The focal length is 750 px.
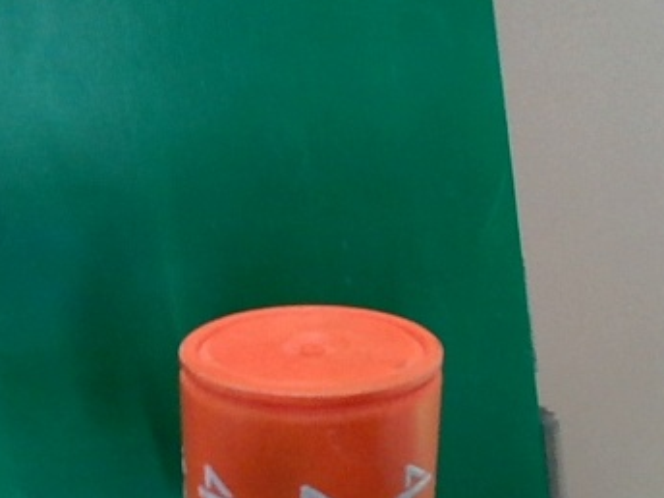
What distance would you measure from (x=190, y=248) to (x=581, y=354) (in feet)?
0.58

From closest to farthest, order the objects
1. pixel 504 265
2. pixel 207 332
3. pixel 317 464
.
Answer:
pixel 317 464, pixel 207 332, pixel 504 265

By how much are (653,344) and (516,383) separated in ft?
0.41

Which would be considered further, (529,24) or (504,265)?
(529,24)

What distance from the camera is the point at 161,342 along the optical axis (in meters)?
0.17

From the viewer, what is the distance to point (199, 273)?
17.3 centimetres

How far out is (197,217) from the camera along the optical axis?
6.78 inches

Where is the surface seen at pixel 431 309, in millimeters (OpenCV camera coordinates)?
(25, 15, 188)

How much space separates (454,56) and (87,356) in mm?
111

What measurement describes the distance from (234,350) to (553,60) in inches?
7.72

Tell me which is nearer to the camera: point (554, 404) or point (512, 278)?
point (512, 278)

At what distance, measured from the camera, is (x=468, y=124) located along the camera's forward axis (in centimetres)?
18.5

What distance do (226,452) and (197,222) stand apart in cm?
7.0

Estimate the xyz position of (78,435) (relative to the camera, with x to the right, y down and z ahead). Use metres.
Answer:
(-0.058, 0.043, 0.170)

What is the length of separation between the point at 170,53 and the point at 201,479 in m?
0.09

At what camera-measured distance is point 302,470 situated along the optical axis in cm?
11.1

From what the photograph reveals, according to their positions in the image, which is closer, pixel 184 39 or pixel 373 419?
pixel 373 419

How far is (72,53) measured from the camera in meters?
0.16

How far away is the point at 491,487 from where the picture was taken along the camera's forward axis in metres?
0.20

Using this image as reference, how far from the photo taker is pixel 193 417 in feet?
0.39

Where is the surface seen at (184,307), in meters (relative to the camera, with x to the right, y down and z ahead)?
(-0.034, 0.014, 0.173)

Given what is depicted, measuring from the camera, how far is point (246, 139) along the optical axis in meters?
0.17

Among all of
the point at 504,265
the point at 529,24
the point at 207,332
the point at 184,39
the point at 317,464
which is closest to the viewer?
the point at 317,464
